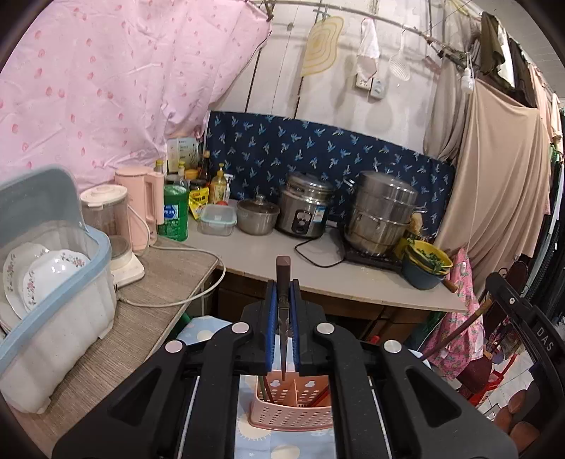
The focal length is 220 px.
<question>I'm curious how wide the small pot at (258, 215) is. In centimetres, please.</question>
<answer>17.3 centimetres</answer>
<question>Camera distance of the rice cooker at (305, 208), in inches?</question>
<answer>35.4 inches</answer>
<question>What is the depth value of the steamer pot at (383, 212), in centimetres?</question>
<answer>77.8 centimetres</answer>
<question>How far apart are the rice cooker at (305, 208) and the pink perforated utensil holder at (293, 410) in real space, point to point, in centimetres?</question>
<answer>75.7 centimetres</answer>
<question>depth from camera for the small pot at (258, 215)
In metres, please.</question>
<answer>0.880 metres</answer>
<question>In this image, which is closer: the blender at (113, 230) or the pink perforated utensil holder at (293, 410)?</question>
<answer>the pink perforated utensil holder</answer>
